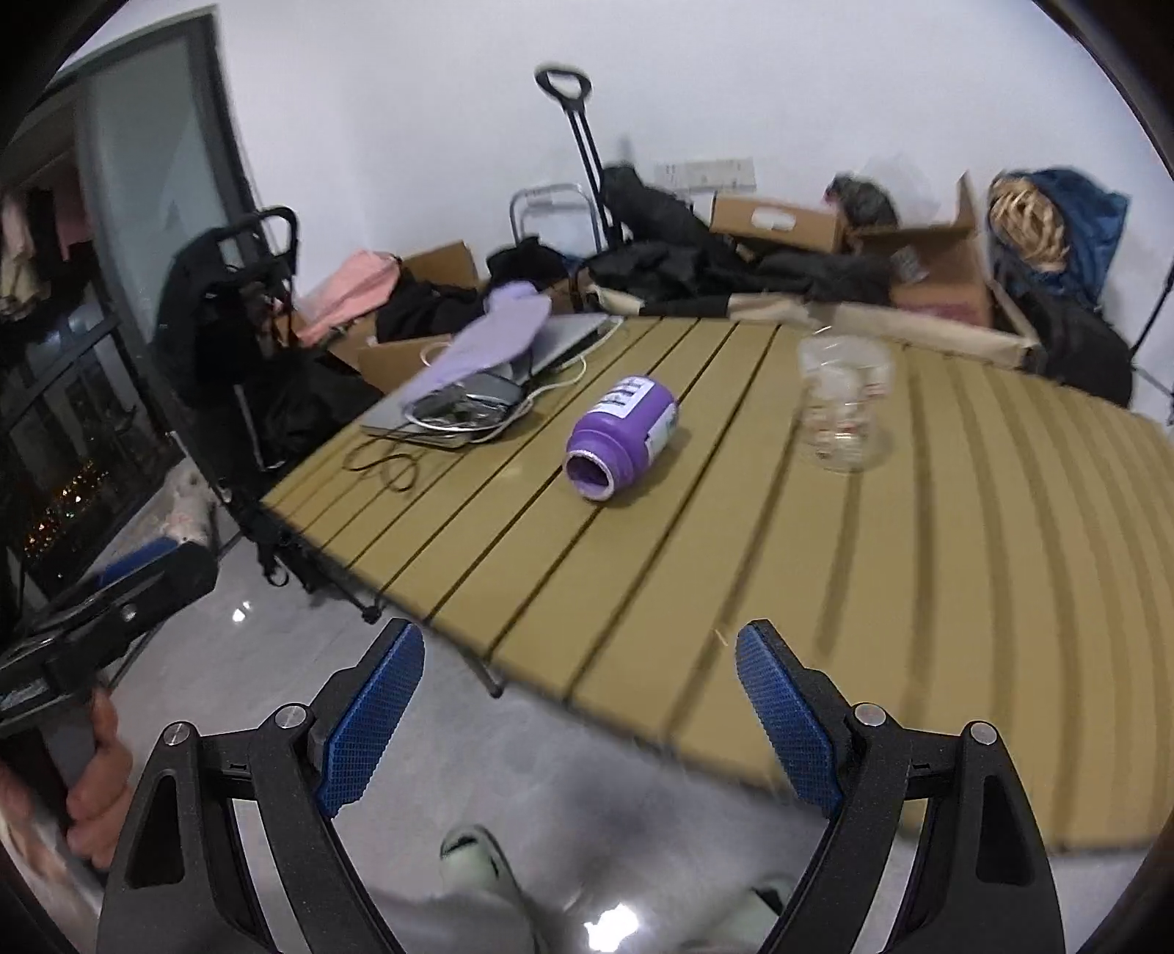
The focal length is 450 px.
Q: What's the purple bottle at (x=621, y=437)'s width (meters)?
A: Probably around 0.062 m.
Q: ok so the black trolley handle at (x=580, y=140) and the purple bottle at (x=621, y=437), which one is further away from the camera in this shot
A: The black trolley handle.
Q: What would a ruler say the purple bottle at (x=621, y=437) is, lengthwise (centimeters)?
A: It measures roughly 10.8 cm.
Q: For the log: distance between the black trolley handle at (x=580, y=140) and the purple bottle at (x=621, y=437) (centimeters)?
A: Around 83.4 cm.
